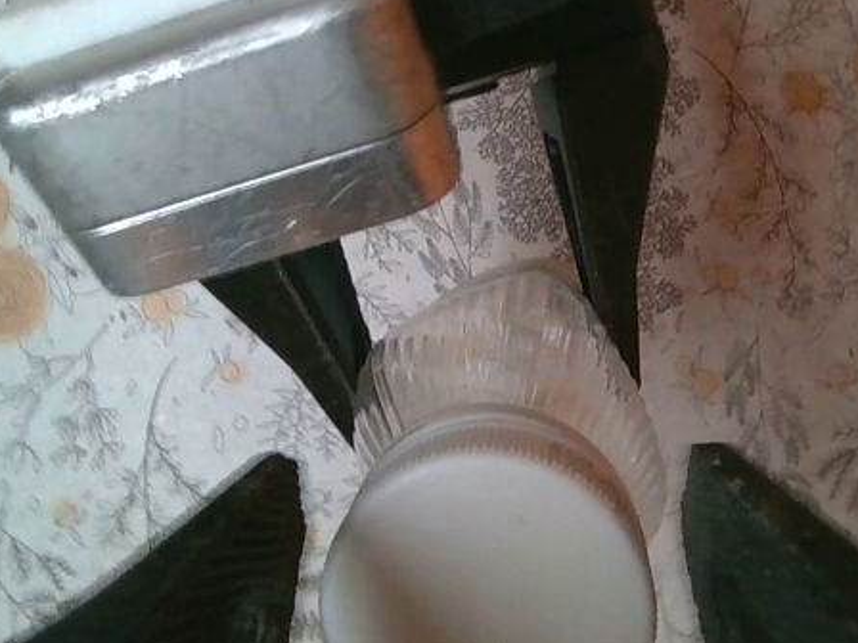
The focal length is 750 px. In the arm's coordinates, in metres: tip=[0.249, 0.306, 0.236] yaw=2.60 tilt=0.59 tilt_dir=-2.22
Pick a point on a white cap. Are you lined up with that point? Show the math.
White cap: pixel (487, 559)
Where the gripper would land: (495, 482)
Gap right in the picture ~ -0.001 m
Gap up in the picture ~ -0.006 m
Picture right, in the arm's axes = (cos(yaw), sin(yaw)) = (cos(2.60), sin(2.60)) = (-0.857, 0.516)
Picture up, in the arm's axes = (-sin(yaw), cos(yaw)) = (-0.516, -0.857)
Move = gap right * picture right + gap up * picture up = -0.001 * (-0.857, 0.516) + (-0.006) * (-0.516, -0.857) = (0.004, 0.005) m
New position = tip + move = (0.249, 0.306) + (0.004, 0.005) = (0.253, 0.311) m
Length of the move = sqrt(0.004**2 + 0.005**2) = 0.006 m
Lined up (within 0.02 m)? 0.006 < 0.02, so yes
